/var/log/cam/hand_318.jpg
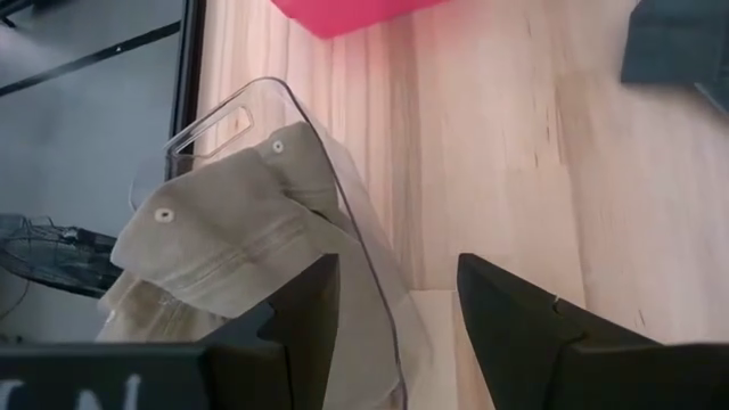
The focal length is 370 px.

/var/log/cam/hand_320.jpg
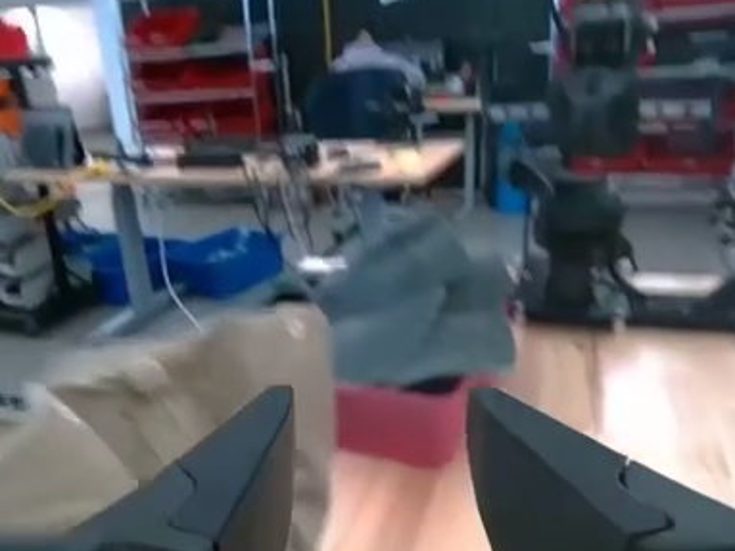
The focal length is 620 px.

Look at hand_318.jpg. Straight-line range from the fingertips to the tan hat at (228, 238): 12 centimetres.
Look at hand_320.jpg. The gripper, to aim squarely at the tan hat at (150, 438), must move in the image down.
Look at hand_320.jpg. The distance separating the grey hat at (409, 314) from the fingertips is 44 centimetres.
